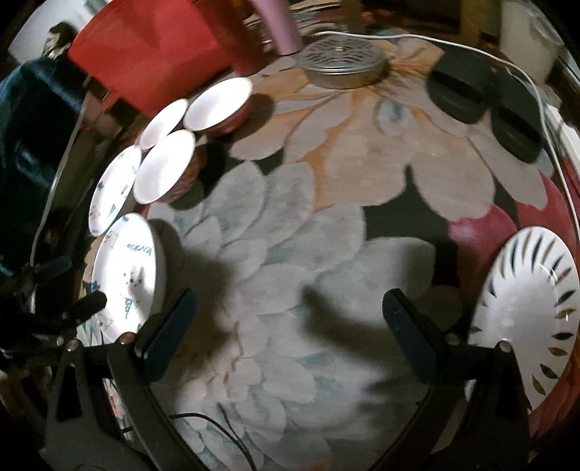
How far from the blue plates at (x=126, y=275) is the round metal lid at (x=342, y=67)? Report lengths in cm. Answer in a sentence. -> The real-world distance between the round metal lid at (x=342, y=67) and the blue plates at (x=126, y=275) is approximately 42.8 centimetres.
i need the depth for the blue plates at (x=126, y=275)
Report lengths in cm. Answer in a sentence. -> The blue plates at (x=126, y=275) is at a depth of 27.0 centimetres.
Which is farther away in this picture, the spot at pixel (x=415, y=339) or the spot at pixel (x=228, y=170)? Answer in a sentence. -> Looking at the spot at pixel (x=415, y=339) and the spot at pixel (x=228, y=170), the one further back is the spot at pixel (x=228, y=170).
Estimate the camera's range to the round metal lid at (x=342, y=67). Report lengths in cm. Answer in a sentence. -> The distance between the lens and the round metal lid at (x=342, y=67) is 23.4 centimetres.
